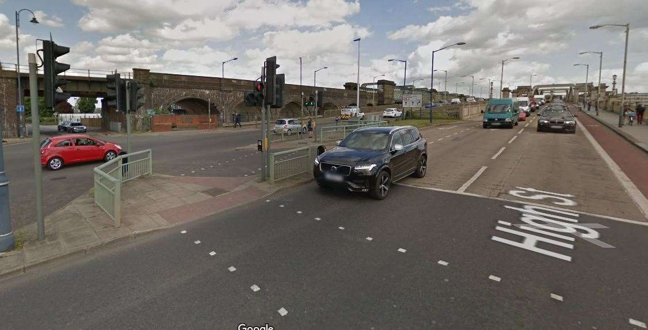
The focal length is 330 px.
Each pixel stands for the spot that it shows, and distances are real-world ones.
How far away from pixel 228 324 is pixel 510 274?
3.55 metres

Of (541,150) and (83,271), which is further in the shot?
(541,150)

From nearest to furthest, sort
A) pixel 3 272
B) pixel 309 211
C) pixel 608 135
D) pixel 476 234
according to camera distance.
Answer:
pixel 3 272 < pixel 476 234 < pixel 309 211 < pixel 608 135

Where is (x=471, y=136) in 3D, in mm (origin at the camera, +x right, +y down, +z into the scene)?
(9940, -1945, 22594)

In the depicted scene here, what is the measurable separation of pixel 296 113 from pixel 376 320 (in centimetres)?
6267

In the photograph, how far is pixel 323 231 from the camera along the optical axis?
19.4ft

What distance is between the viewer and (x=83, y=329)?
3.35 meters

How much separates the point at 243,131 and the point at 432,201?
101ft

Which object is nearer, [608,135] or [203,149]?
[203,149]

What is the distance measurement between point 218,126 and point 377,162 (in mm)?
39317

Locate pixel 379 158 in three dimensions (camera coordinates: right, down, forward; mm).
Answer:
(1310, -149, 7883)

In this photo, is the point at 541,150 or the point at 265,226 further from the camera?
the point at 541,150

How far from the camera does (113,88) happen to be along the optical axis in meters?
9.36

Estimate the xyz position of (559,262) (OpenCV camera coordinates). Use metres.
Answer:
(3.33, 1.37, 4.72)

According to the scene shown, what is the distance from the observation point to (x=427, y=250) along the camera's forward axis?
508 cm

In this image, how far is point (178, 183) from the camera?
31.8ft

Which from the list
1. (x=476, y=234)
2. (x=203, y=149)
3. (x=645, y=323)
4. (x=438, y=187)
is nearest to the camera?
(x=645, y=323)

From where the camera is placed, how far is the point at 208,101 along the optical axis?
143ft

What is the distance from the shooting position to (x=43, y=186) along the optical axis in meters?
10.2

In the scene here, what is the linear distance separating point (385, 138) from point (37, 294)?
7.34 metres

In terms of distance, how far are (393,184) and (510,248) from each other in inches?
178

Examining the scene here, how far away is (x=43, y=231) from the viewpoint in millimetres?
5387

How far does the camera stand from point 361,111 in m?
59.6
